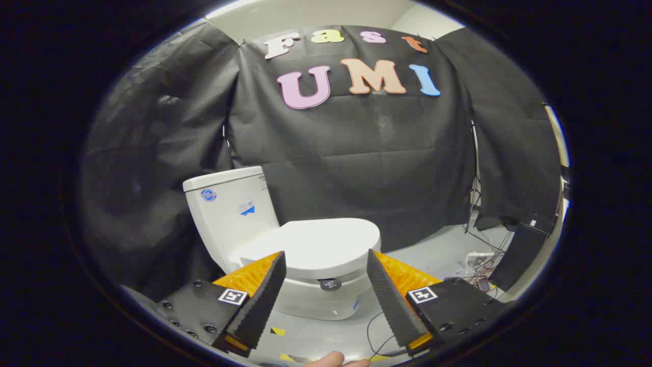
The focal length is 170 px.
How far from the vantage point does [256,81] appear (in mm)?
707

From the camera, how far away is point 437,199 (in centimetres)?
87.9

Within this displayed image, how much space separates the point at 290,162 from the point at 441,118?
91.8cm

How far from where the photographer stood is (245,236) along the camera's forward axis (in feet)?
1.656

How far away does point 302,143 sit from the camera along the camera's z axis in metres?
0.812

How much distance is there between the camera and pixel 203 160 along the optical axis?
575mm

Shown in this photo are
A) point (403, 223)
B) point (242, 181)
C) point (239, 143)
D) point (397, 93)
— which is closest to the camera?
point (242, 181)

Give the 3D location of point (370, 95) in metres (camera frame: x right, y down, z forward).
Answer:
(0.207, -0.561, 0.716)

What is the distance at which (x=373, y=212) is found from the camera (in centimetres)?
89.2

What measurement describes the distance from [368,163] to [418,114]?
1.449ft

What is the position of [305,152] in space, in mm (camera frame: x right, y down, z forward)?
(-125, -221, 822)

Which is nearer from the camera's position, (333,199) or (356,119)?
(356,119)

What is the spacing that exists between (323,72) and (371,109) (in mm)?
357

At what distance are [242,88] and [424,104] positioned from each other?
1.056 m

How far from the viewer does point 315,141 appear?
0.803 meters

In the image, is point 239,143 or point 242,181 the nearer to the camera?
point 242,181

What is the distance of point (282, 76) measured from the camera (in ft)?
2.300

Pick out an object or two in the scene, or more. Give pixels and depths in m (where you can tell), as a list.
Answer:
- toilet [285, 244]
- cable [368, 330]
- tank [228, 214]: 0.473 m
- closed lid [319, 247]
